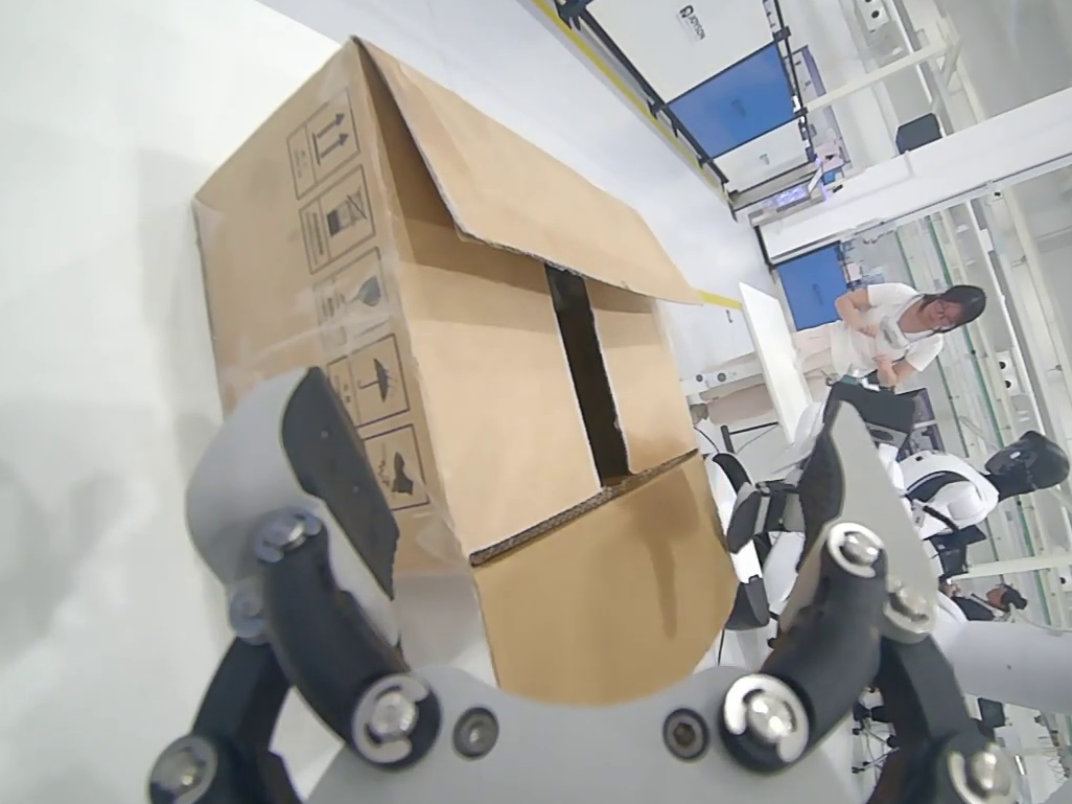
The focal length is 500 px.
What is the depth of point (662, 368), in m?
0.436
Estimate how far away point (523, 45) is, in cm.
226.4
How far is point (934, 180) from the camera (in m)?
4.939
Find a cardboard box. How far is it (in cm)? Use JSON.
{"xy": [386, 237], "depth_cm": 20.6}
